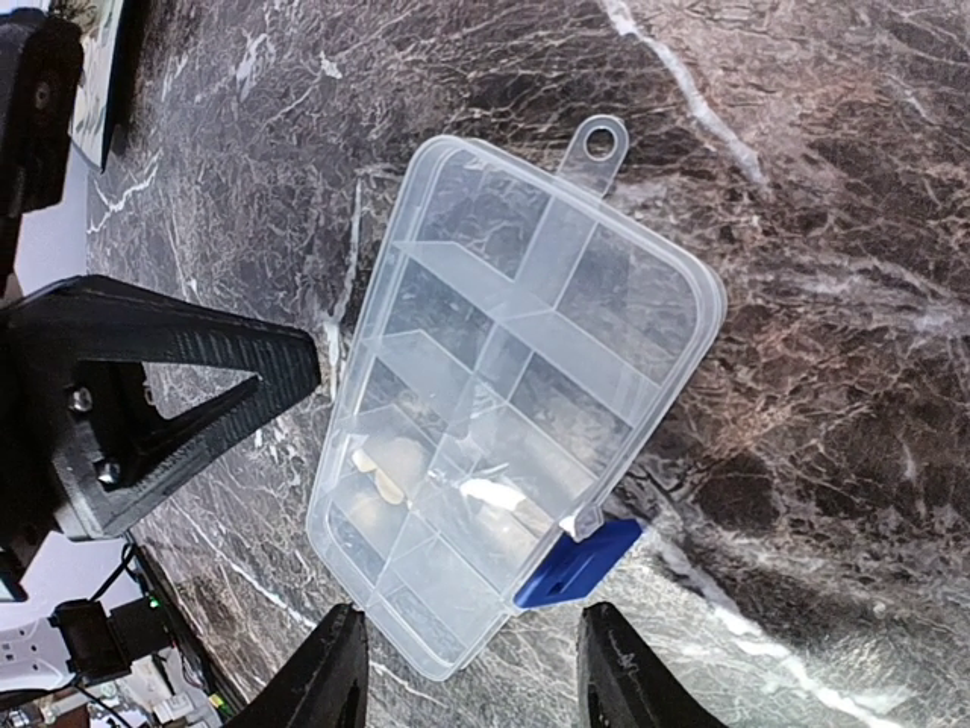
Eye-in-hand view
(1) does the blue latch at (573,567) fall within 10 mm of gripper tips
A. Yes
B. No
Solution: B. No
